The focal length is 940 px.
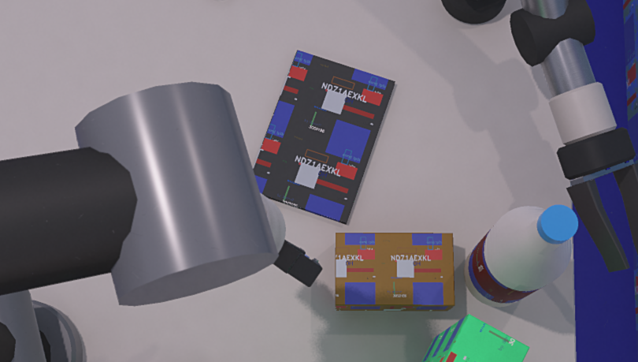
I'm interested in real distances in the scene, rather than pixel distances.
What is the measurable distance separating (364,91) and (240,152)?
0.57 metres

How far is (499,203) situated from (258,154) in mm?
282

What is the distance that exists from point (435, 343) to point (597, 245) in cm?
19.4

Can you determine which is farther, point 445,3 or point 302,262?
point 445,3

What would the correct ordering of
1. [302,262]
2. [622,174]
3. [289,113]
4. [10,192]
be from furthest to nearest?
[289,113]
[622,174]
[302,262]
[10,192]

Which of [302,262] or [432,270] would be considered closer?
[302,262]

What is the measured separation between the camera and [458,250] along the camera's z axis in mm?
1062

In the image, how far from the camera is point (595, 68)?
199.6 cm

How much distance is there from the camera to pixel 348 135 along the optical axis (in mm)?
1084

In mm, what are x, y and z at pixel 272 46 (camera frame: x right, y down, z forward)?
(-55, -160, 1122)

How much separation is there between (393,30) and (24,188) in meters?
0.71

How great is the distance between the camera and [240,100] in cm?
110.8

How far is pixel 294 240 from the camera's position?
3.504ft

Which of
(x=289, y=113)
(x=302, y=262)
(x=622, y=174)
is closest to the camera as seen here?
(x=302, y=262)

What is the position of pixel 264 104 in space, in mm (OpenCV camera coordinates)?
(-64, -90, 1106)

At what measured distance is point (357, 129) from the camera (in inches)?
42.75

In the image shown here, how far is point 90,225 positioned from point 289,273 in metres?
0.26

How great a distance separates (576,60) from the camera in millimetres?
956

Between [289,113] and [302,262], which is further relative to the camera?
[289,113]

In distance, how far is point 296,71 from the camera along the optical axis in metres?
1.10

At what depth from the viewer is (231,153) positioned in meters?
0.53

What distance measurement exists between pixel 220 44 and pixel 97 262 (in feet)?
2.14

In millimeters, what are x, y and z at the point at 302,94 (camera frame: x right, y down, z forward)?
(-19, -101, 1097)
